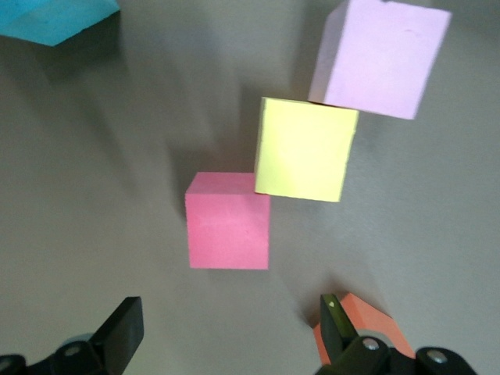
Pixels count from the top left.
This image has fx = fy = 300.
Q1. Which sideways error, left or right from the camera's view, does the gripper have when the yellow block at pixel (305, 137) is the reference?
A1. Left

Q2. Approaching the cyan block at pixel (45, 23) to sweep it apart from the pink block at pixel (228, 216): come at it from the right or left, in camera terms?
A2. Right

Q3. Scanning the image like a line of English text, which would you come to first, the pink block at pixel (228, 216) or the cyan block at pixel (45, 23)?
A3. The cyan block

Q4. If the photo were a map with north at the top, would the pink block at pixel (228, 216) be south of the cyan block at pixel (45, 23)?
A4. Yes

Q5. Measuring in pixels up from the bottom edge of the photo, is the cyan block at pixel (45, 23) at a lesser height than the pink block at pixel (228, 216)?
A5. No

